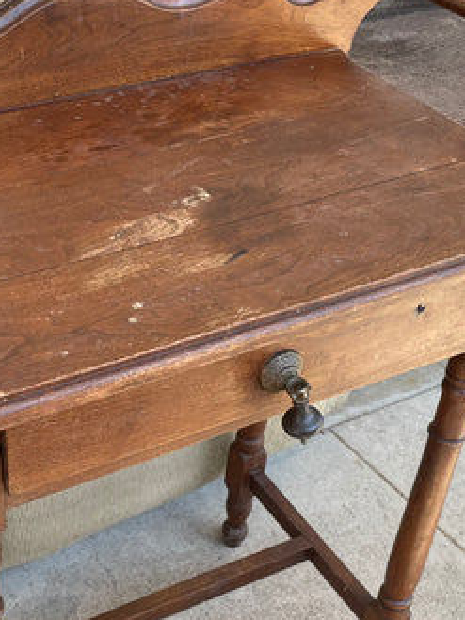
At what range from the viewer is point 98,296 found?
87 cm

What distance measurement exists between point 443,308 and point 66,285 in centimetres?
38

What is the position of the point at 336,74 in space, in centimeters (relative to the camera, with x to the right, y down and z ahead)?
(12, -29, 130)

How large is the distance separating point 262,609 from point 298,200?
2.71 ft

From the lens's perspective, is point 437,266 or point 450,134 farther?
point 450,134

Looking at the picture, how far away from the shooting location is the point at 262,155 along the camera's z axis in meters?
1.10

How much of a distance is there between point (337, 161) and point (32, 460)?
0.47 metres

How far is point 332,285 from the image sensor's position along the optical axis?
0.92m

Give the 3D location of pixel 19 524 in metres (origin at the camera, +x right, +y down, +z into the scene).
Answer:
(-0.32, 0.32, 1.48)

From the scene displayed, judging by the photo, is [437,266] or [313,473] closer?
[437,266]

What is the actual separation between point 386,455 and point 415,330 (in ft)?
3.16

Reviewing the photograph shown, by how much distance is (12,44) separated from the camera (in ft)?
3.70

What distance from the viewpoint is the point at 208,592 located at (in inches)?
54.4

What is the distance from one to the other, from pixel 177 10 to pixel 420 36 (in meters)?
1.20

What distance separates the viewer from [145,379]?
2.69 feet

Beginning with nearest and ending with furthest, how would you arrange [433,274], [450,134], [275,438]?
[433,274], [450,134], [275,438]

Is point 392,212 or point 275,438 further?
point 275,438

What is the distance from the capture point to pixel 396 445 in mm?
1980

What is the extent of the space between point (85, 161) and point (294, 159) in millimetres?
219

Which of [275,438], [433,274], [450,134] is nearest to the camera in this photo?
[433,274]

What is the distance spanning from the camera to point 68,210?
3.23 feet

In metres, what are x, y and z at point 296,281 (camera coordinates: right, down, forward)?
(0.06, -0.02, 0.92)

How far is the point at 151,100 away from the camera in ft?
3.94
